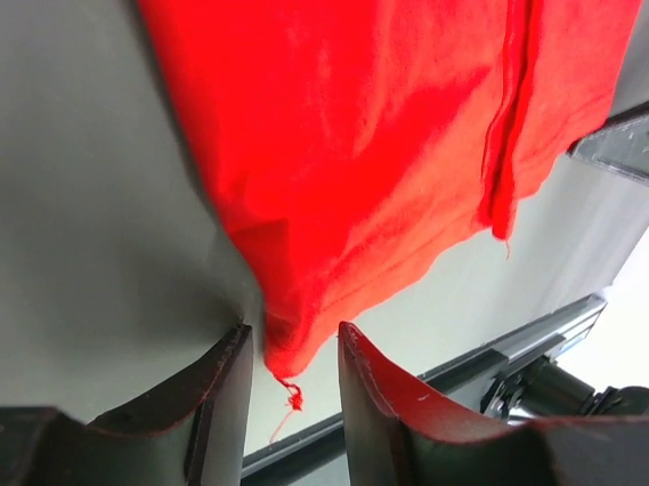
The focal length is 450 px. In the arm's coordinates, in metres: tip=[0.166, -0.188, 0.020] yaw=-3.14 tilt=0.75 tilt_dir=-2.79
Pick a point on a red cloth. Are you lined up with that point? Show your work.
Red cloth: at (364, 134)
Spot straight below the gripper: (291, 330)
Gap right in the image ≈ 0.030 m
Gap up in the image ≈ 0.059 m
Image right, in the arm's axes = (cos(yaw), sin(yaw)) = (cos(-3.14), sin(-3.14)) = (-1.000, -0.002)
Image up, in the arm's axes = (-sin(yaw), cos(yaw)) = (0.002, -1.000)
Move = gap right · image right + gap up · image up = 0.030 · (-1.000, -0.002) + 0.059 · (0.002, -1.000) = (-0.030, -0.059) m
New position = tip + move = (0.166, -0.188) + (-0.030, -0.059) = (0.136, -0.247) m
Length of the move = √((-0.030)² + (-0.059)²) = 0.066 m
Lined up (within 0.02 m)? 0.066 ≥ 0.02, so no
